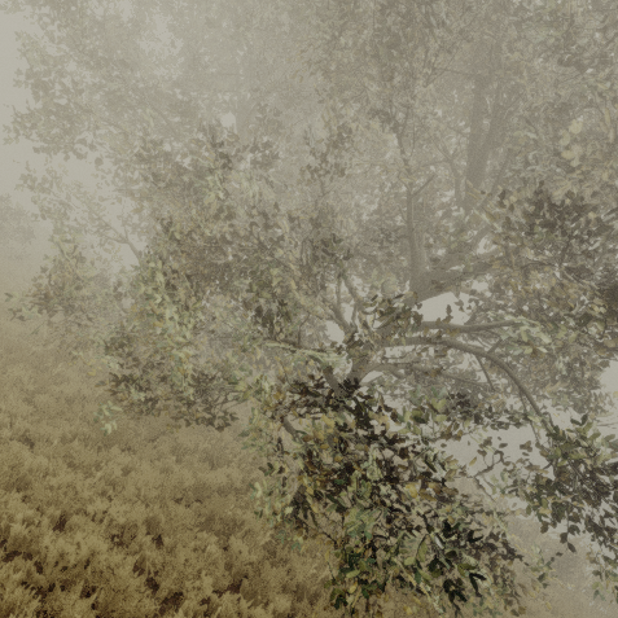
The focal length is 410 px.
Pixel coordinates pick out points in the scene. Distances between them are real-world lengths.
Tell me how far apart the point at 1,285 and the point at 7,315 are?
2.65 meters

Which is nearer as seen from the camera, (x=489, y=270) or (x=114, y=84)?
(x=489, y=270)

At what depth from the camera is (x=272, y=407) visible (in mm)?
4549

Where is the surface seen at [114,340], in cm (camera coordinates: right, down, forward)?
(-373, 61, 755)

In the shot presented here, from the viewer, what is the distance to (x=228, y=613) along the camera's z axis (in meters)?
5.23

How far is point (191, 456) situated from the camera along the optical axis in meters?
8.73

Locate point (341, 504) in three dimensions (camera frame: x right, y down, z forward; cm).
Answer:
(35, 222, 462)

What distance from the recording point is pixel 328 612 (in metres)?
5.75

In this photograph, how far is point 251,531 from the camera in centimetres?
705

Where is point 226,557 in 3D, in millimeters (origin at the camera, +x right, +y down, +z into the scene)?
(-1370, 4077, 6444)

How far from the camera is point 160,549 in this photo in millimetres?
5594

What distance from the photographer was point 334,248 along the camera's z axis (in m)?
6.17

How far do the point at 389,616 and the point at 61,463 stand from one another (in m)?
5.93

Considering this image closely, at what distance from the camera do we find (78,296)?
8.12 metres

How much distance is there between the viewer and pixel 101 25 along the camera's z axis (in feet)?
38.2

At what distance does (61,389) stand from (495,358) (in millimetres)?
8287

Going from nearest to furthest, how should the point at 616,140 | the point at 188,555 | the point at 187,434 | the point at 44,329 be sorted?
the point at 188,555, the point at 616,140, the point at 187,434, the point at 44,329

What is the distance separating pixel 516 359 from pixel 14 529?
314 inches

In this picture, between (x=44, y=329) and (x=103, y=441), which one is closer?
(x=103, y=441)

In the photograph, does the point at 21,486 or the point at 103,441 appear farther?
the point at 103,441

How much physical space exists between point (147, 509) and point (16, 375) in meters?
3.77

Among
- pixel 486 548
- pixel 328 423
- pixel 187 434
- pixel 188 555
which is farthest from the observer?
pixel 187 434

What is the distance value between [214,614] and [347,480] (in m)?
3.13
